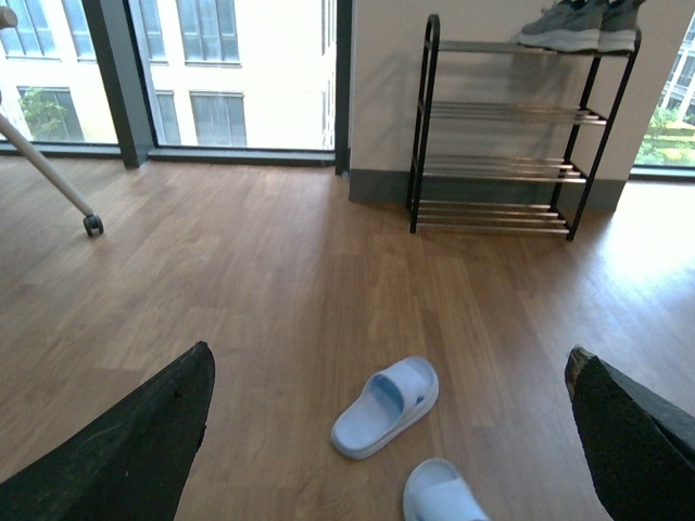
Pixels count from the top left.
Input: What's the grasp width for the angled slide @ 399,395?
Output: 95 mm
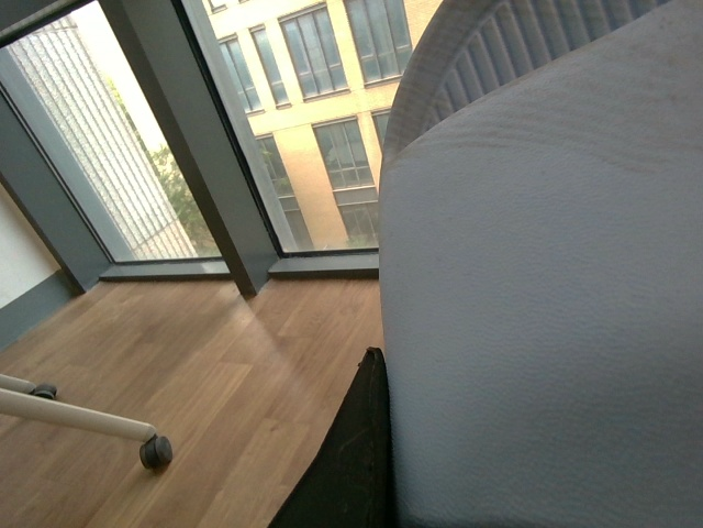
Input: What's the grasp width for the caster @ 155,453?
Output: 56 mm
